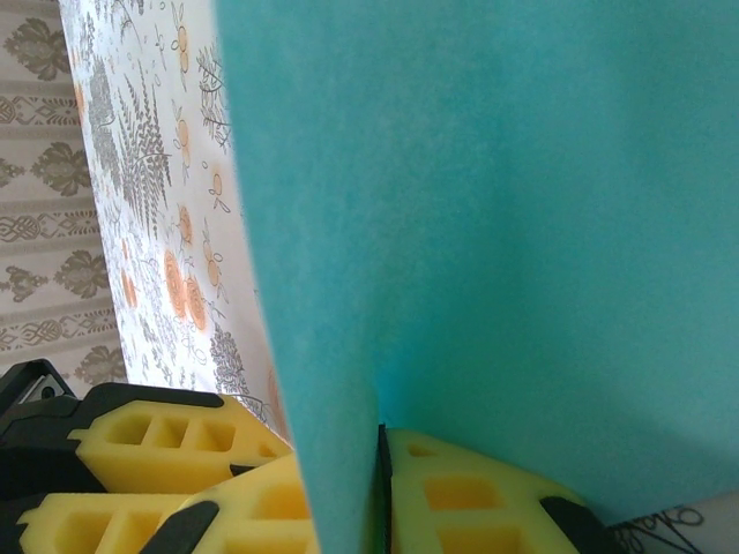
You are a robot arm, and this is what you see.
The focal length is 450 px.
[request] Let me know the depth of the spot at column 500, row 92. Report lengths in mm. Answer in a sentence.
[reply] The depth of the spot at column 500, row 92 is 63 mm.
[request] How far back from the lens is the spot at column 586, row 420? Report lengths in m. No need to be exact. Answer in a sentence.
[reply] The spot at column 586, row 420 lies at roughly 0.06 m from the camera.
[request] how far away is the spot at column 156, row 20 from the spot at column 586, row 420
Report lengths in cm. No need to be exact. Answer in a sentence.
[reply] distance from the spot at column 586, row 420 to the spot at column 156, row 20 is roughly 22 cm
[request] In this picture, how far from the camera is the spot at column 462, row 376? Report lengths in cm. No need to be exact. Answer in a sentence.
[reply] Relative to the camera, the spot at column 462, row 376 sits at a depth of 8 cm.
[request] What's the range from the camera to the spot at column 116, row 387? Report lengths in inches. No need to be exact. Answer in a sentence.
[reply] From the lens, the spot at column 116, row 387 is about 5 in away.
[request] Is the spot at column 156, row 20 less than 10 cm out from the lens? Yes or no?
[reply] no
